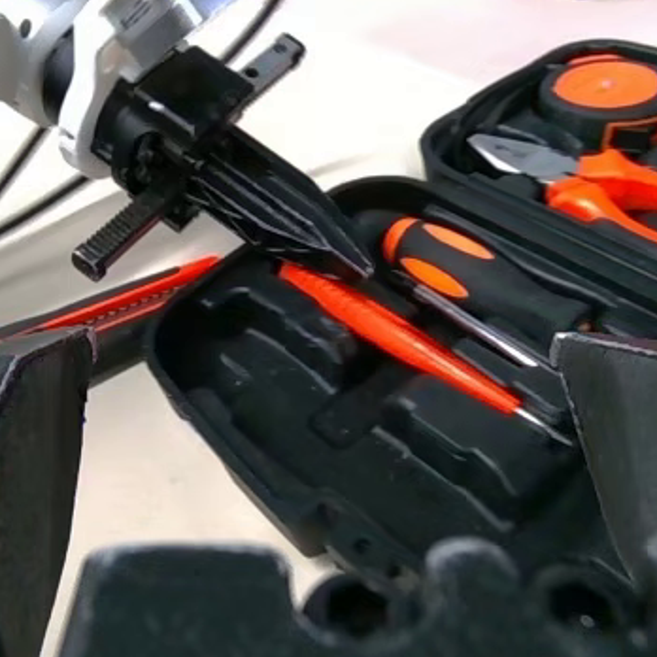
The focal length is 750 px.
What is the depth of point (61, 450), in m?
0.087
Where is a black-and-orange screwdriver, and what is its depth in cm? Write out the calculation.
Location: (367, 316)
Edges: (281, 265), (568, 444)
Apparent size = √((568 − 281)² + (444 − 265)²) = 338 px
True size ≈ 11.8 cm
Distance = focal length × true size / apparent size = 750 × 11.8 / 338 = 26.2 cm
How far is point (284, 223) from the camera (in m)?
0.263
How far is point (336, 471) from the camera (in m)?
0.223
